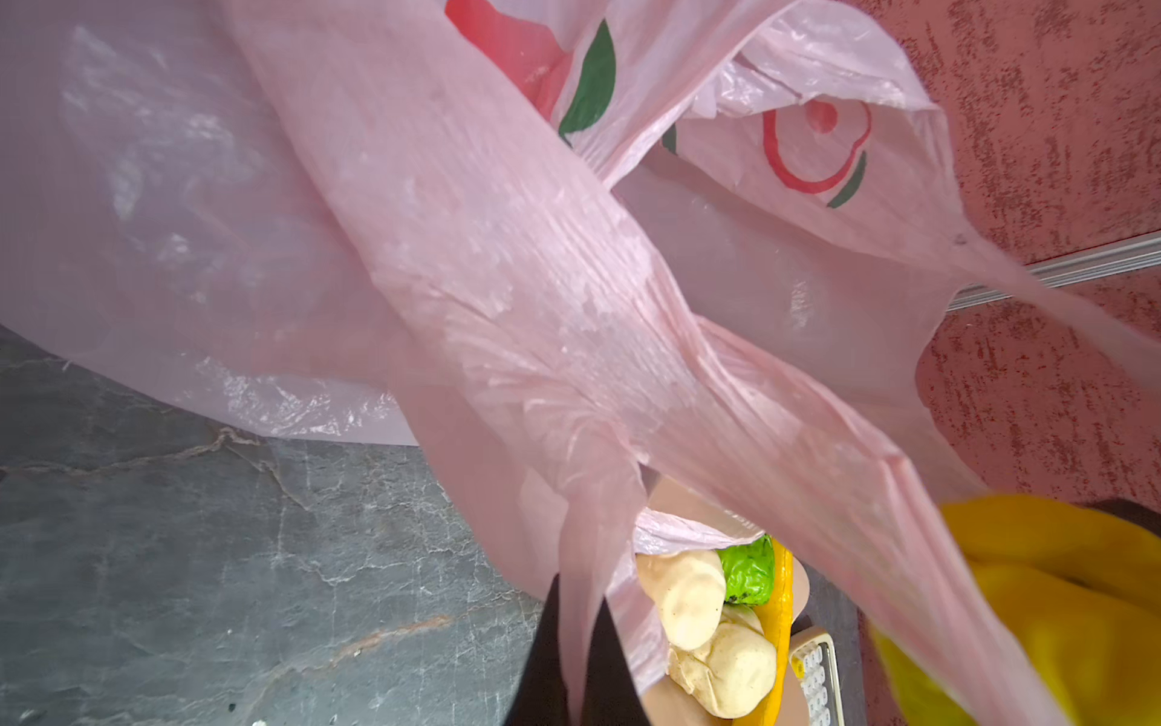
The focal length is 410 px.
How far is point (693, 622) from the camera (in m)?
0.264
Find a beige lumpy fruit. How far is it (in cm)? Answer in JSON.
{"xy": [727, 671], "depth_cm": 27.6}
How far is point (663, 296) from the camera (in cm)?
8.3
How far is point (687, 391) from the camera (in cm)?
8.5
